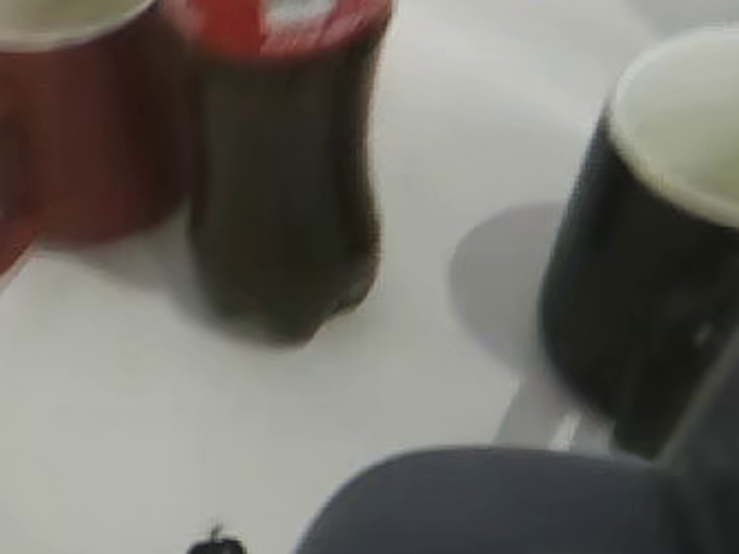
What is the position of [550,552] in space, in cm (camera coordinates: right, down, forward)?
(1.3, 2.0, 8.0)

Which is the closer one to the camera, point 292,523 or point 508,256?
point 292,523

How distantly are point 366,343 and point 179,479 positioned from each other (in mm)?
76

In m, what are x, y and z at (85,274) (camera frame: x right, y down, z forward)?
(-0.097, -0.001, 0.366)

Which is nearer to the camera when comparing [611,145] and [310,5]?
[310,5]

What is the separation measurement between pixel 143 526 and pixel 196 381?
0.053 m

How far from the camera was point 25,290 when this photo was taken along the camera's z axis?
36.1 cm

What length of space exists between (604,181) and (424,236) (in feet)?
0.320

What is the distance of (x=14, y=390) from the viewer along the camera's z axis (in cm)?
33.1

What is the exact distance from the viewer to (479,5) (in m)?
0.488

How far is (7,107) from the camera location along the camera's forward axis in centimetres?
32.3

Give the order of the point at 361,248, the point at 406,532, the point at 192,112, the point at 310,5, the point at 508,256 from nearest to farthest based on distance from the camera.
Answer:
the point at 406,532
the point at 310,5
the point at 192,112
the point at 361,248
the point at 508,256

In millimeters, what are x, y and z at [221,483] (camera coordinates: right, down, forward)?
(-42, 59, 309)

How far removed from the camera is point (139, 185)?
0.361 m

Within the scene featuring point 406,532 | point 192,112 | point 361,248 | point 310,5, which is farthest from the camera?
point 361,248

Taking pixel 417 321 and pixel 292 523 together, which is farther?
pixel 417 321

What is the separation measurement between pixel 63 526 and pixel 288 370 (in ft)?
0.276

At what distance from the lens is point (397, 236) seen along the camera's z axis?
38.5cm

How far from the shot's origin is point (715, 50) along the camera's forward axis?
0.327 m

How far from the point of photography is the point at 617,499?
0.276 feet

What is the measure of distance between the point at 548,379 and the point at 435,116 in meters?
0.134

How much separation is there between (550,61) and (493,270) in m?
0.125

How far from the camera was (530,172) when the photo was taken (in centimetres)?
41.1
